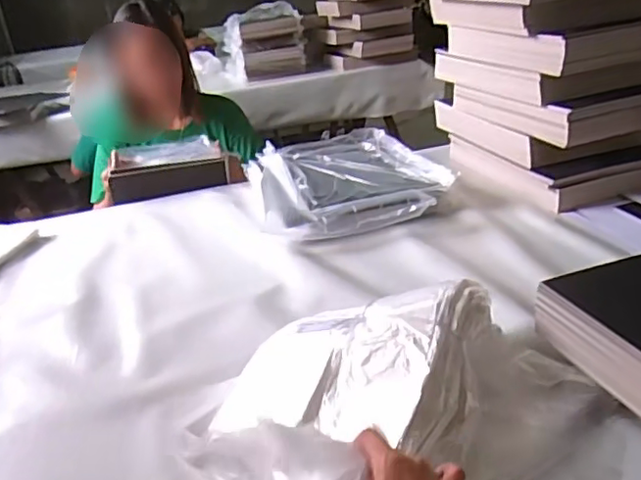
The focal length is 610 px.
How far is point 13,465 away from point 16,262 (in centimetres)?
53.3

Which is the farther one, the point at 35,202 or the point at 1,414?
the point at 35,202

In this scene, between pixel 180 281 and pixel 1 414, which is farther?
pixel 180 281

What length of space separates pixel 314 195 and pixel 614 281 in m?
0.511

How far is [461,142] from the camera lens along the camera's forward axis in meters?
1.286

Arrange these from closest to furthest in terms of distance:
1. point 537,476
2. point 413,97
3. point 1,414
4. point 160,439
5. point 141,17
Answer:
point 537,476
point 160,439
point 1,414
point 141,17
point 413,97

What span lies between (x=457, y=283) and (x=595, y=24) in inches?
25.95

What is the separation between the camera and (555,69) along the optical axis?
946 millimetres

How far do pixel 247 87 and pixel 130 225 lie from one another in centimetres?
144.0

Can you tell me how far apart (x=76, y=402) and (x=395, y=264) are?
18.89 inches

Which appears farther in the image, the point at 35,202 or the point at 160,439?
the point at 35,202

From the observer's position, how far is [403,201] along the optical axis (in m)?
1.001

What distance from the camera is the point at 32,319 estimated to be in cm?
87.0

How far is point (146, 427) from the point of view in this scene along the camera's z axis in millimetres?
650

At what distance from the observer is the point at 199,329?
0.843 meters

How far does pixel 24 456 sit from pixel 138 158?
856mm

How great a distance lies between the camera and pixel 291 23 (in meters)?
2.402

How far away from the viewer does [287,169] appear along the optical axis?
1.166 meters

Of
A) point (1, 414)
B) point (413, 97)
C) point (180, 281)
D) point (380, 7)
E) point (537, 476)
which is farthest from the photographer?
point (413, 97)

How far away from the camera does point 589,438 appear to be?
0.572m

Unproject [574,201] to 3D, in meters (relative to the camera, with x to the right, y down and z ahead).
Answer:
(0.472, -0.072, 1.126)

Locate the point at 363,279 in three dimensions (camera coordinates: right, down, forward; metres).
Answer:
(0.064, 0.060, 0.909)

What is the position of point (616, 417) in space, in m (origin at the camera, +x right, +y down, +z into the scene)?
(0.286, 0.172, 0.585)
